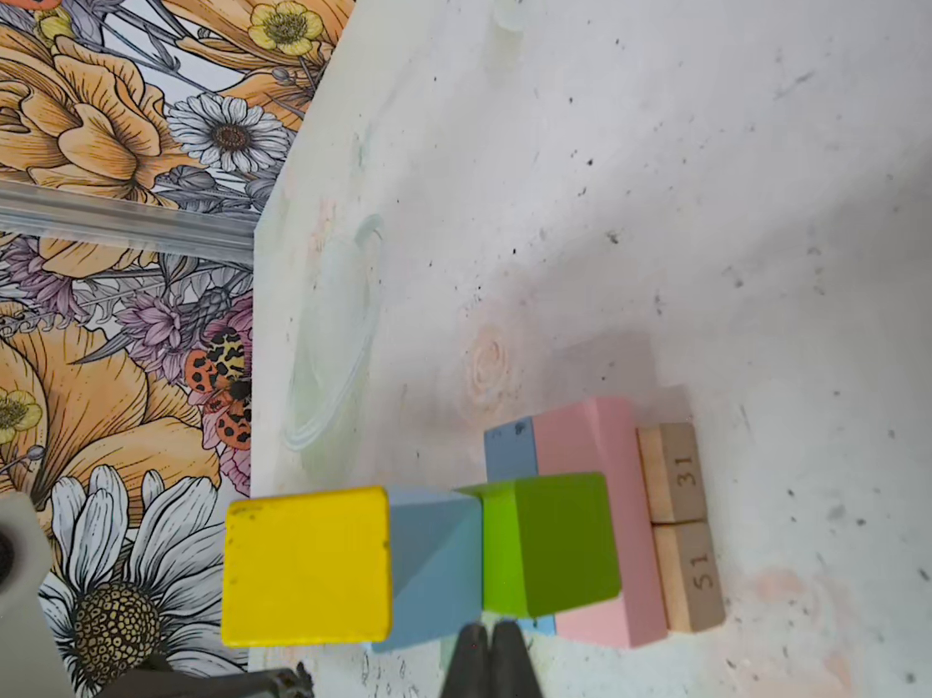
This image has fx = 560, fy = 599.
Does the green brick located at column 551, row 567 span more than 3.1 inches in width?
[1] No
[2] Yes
[1]
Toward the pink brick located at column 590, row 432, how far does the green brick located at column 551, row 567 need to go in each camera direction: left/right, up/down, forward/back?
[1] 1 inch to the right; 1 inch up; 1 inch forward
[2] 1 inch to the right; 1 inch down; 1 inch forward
[1]
